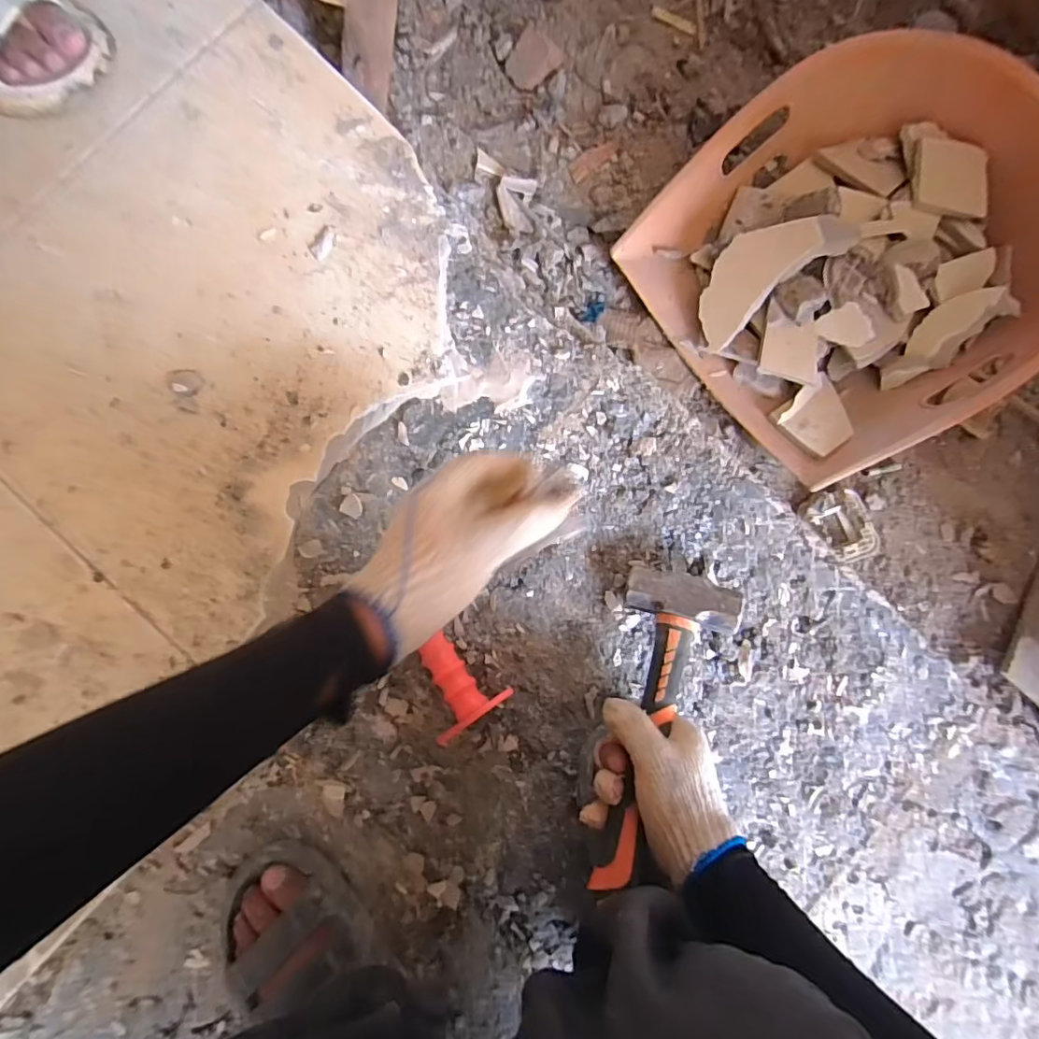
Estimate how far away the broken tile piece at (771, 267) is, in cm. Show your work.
Opposite edges: (706, 347), (857, 226)
True size across the line of sight ≈ 21.4 cm
Size in pixels = √((857 − 706)² + (347 − 226)²) = 193 px
Focal length ≈ 540 px
Distance = focal length × true size ÷ size in pixels = 540 × 21.4 ÷ 193 = 59.9 cm
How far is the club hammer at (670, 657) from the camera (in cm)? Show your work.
Opposite edges: (686, 573), (647, 882)
True size across the line of sight ≈ 26.5 cm
Size in pixels = √((686 − 647)² + (882 − 573)²) = 311 px
Distance = focal length × true size ÷ size in pixels = 540 × 26.5 ÷ 311 = 46.0 cm
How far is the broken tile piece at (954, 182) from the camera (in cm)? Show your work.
Opposite edges: (947, 137), (947, 216)
True size across the line of sight ≈ 8.5 cm
Size in pixels = 216 − 137 = 79 px
Distance = focal length × true size ÷ size in pixels = 540 × 8.5 ÷ 79 = 58.1 cm
